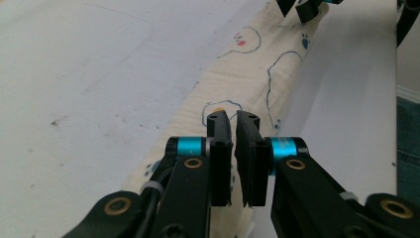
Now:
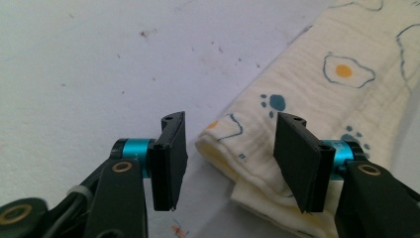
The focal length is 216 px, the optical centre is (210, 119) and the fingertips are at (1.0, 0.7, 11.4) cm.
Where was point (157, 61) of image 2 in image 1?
[66, 147]
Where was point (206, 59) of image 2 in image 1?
[110, 132]
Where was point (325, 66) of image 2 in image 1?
[203, 116]
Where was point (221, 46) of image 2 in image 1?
[124, 116]
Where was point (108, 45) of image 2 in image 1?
[21, 142]
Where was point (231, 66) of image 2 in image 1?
[132, 134]
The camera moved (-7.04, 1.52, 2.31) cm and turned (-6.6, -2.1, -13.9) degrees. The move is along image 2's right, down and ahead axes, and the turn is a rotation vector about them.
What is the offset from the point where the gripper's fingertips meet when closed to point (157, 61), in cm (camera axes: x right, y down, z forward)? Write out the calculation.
In image 1: (66, 147)
Lens distortion: small
Corrected for the turn = (66, 147) rotated by (6.6, 2.1, 13.9) degrees = (78, 88)
Shift in x = 78 − 157 = -79 px
Pixels from centre = 78 − 210 = -132 px
Depth = (focal length × move right − pixels from centre × move ahead) ÷ shift = (216 × (-7.04) − (-132) × 2.31) ÷ (-79) = (-1520.64 − (-304.92)) ÷ (-79) = -1215.72 ÷ (-79) = 15.4 cm
Right of the camera = (x − centre x) × depth ÷ focal length = (157 − 210) × 15.4 ÷ 216 = -3.8 cm
Down from the camera = (y − centre y) × depth ÷ focal length = (61 − 119) × 15.4 ÷ 216 = -4.1 cm
Offset = (right, down, depth) − fingertips = (-3.8, -4.1, 15.4) − (1.0, 0.7, 11.4) = (-4.8, -4.8, 4.0) cm
If I closed now, would that point be between the fingertips? no
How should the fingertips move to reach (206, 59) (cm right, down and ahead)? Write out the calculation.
In image 1: (110, 132)
Lens distortion: small
Corrected for the turn = (110, 132) rotated by (6.6, 2.1, 13.9) degrees = (122, 84)
Shift in x = 122 − 206 = -84 px
Pixels from centre = 122 − 210 = -88 px
Depth = (focal length × move right − pixels from centre × move ahead) ÷ shift = (216 × (-7.04) − (-88) × 2.31) ÷ (-84) = (-1520.64 − (-203.28)) ÷ (-84) = -1317.36 ÷ (-84) = 15.7 cm
Right of the camera = (x − centre x) × depth ÷ focal length = (206 − 210) × 15.7 ÷ 216 = -0.3 cm
Down from the camera = (y − centre y) × depth ÷ focal length = (59 − 119) × 15.7 ÷ 216 = -4.4 cm
Offset = (right, down, depth) − fingertips = (-0.3, -4.4, 15.7) − (1.0, 0.7, 11.4) = (-1.3, -5.1, 4.3) cm
If I closed now, would that point be between the fingertips? no
